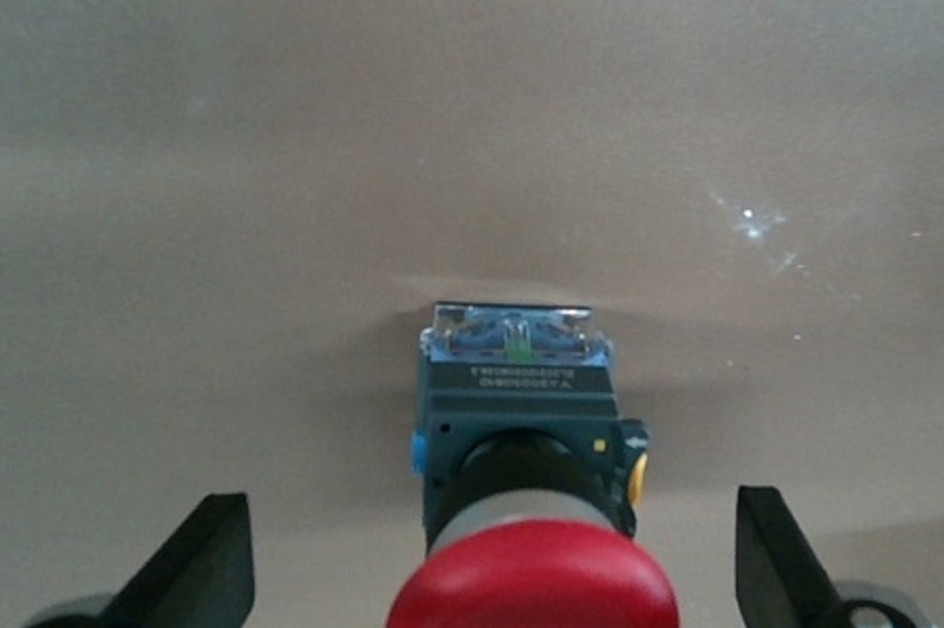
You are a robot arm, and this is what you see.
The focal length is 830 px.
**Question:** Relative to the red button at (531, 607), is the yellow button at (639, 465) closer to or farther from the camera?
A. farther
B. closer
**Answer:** A.

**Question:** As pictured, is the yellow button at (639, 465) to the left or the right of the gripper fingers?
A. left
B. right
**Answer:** B.

